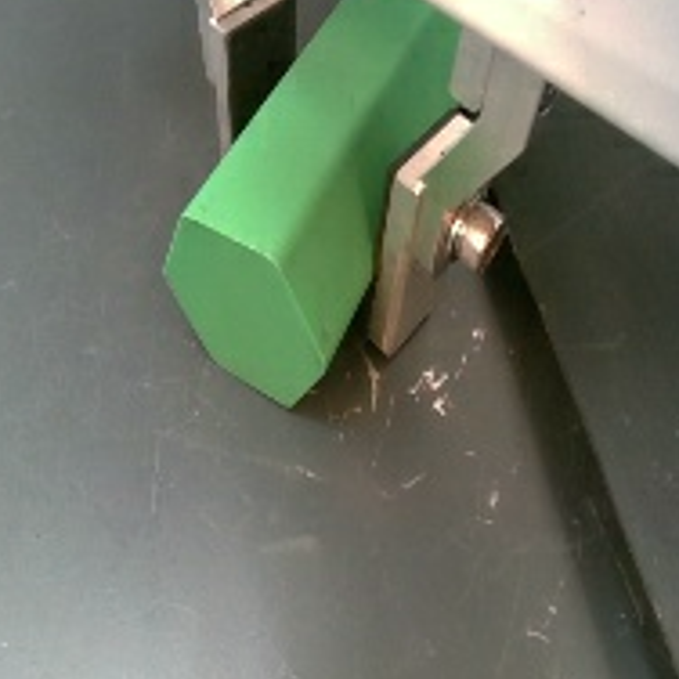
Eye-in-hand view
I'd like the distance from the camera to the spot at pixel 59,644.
10.0cm from the camera.
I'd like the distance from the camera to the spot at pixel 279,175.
11.2cm from the camera.
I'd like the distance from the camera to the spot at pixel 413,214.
11.0cm from the camera.
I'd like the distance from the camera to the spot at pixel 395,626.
10.9cm from the camera.
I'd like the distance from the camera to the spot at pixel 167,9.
21.1cm from the camera.
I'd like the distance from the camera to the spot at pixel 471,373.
14.0cm from the camera.
